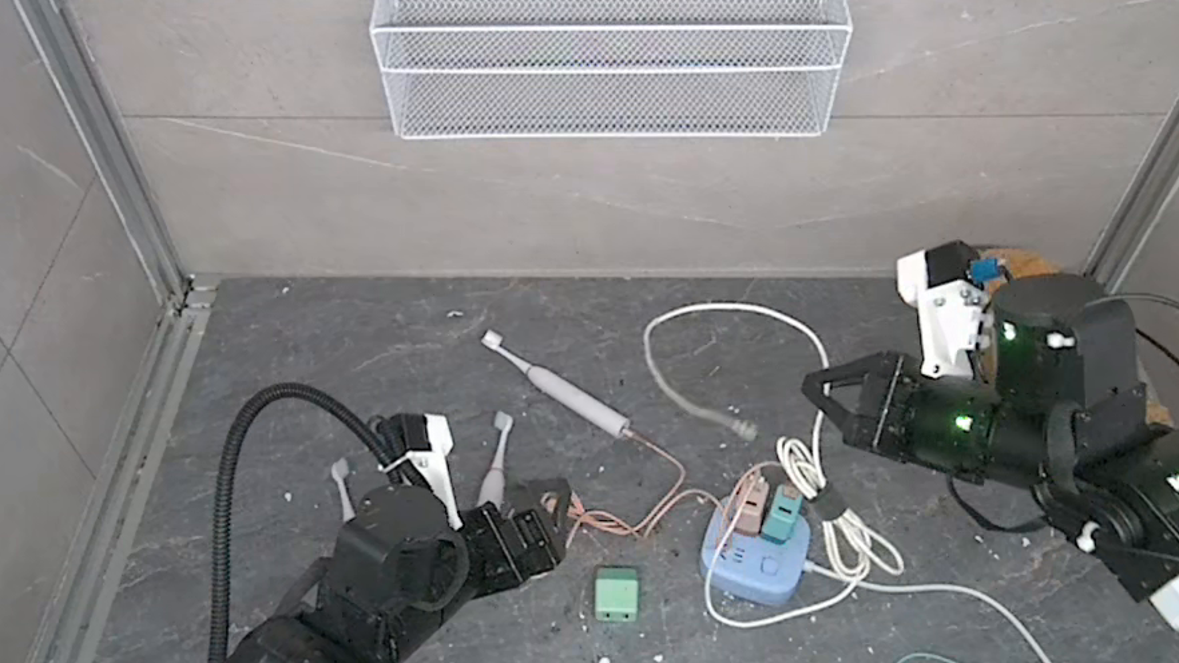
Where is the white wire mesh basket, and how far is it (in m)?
(673, 62), 0.900 m
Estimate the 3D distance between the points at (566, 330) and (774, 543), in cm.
38.3
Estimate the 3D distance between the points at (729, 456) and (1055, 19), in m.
0.565
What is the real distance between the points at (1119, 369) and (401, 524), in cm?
41.2
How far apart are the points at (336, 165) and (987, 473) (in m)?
0.832
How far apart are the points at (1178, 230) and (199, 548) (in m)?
1.155
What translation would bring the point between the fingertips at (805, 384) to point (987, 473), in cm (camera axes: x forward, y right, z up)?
-12.5, 8.2, -5.1
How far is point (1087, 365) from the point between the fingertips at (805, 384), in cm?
23.0
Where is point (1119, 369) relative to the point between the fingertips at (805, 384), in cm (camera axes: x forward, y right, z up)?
-19.5, 12.3, 1.2
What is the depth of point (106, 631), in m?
0.943
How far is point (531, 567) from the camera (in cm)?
71.0
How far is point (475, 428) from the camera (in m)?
1.084
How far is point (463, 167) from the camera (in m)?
1.154
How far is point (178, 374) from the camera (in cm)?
116.8
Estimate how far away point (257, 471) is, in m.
1.057
